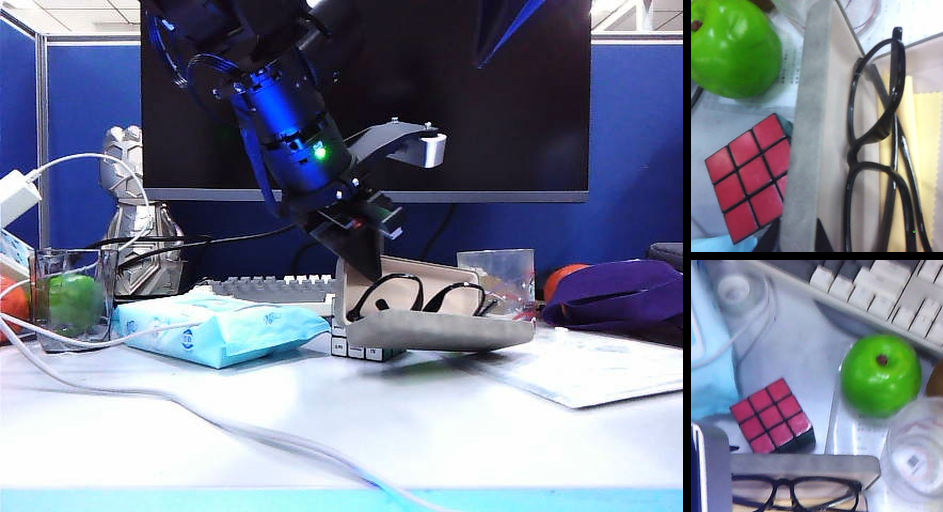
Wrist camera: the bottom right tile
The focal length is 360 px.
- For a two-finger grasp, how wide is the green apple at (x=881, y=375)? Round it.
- 8 centimeters
